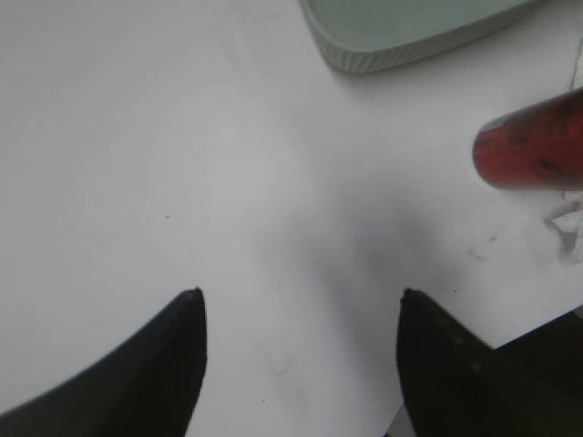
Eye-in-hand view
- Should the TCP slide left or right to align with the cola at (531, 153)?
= right
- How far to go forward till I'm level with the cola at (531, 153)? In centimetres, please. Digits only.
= 14.8
